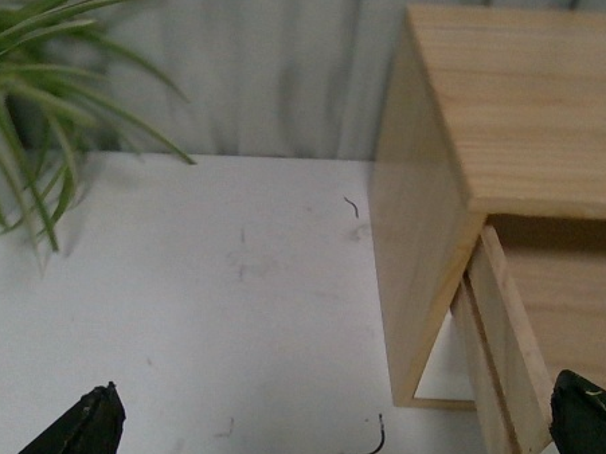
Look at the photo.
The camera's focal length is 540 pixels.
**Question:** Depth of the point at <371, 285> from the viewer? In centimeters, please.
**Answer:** 50.1

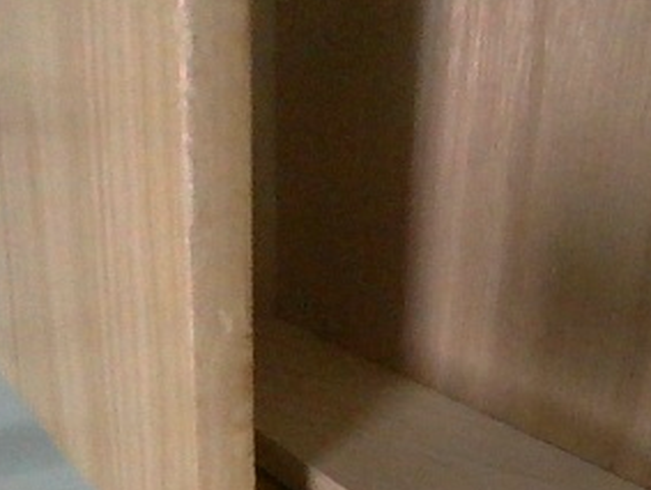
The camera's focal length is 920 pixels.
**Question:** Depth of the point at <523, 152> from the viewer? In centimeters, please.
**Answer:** 19.3

